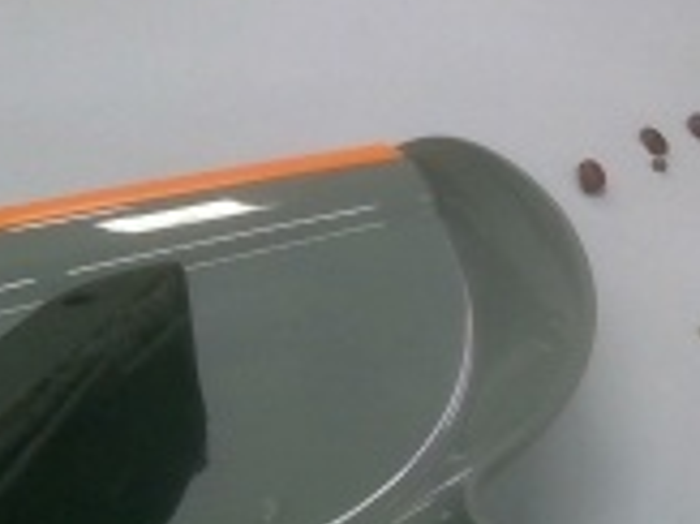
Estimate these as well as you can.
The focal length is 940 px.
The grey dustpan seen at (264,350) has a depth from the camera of 8.5 inches.
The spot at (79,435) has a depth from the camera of 2.9 inches.
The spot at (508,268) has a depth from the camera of 9.4 inches.
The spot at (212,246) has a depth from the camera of 9.6 inches.
